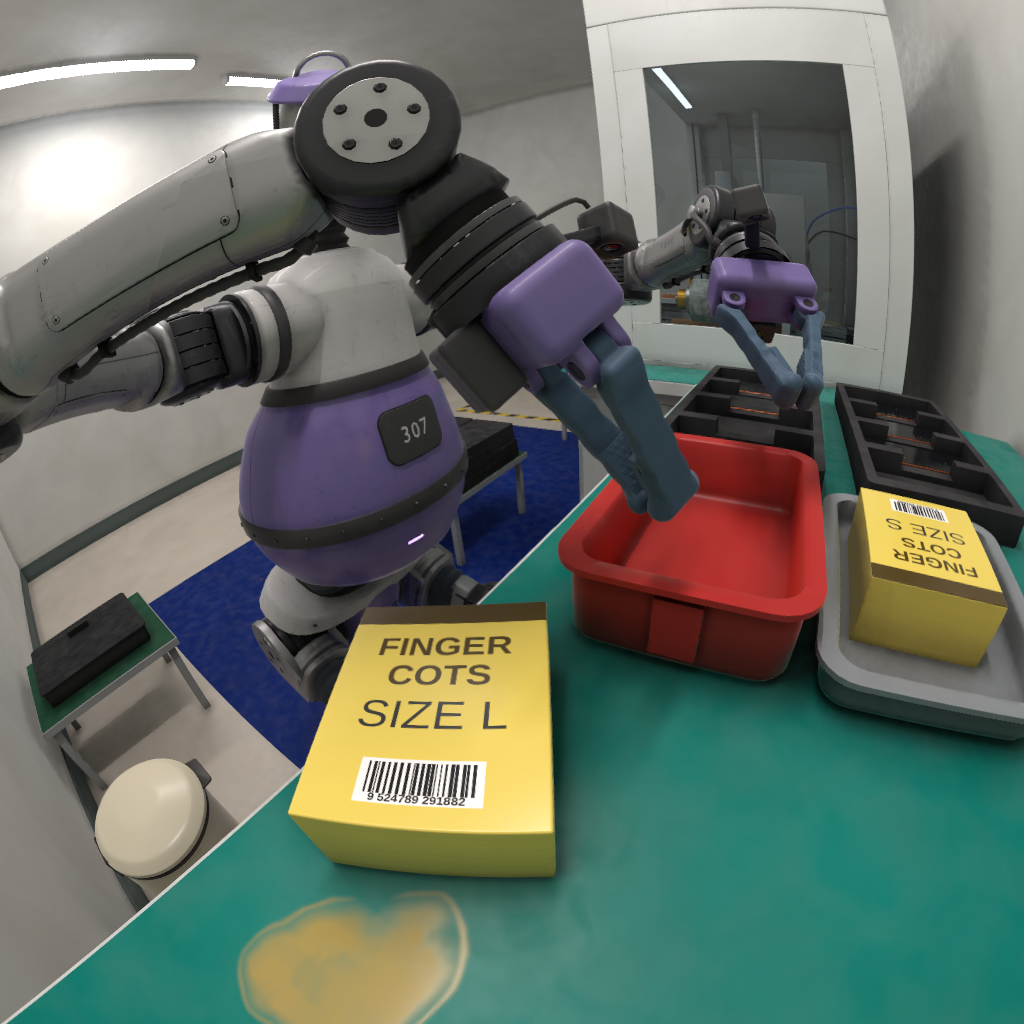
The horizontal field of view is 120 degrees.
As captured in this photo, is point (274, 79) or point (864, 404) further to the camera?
point (274, 79)

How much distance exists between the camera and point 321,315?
0.561m

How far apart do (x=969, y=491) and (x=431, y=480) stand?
725 millimetres

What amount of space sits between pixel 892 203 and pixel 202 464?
366.8cm

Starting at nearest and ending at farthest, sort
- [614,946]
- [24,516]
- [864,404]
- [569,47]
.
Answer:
1. [614,946]
2. [864,404]
3. [24,516]
4. [569,47]

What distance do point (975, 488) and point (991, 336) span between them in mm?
593

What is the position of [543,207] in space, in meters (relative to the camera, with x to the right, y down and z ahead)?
(0.277, -2.681, 3.722)

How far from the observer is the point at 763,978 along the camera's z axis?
10.6 cm

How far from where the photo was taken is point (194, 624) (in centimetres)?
156.0

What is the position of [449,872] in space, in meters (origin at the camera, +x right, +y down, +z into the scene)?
(-0.026, 0.150, 0.164)

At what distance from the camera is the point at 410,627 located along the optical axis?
0.243 meters

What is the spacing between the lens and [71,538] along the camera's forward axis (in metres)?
2.114

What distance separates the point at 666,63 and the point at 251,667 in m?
1.990

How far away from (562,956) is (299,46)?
11.635 feet

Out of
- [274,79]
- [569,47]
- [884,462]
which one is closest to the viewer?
[884,462]

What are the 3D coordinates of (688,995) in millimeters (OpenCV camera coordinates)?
(65, 178, 108)

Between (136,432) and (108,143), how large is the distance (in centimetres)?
191.6

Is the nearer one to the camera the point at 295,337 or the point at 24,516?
the point at 295,337

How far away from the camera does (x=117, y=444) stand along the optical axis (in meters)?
2.313

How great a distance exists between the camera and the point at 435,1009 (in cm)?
11.2

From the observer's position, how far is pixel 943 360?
91.3 cm

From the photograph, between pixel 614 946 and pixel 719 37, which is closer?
pixel 614 946

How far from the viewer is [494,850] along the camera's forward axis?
14.9cm
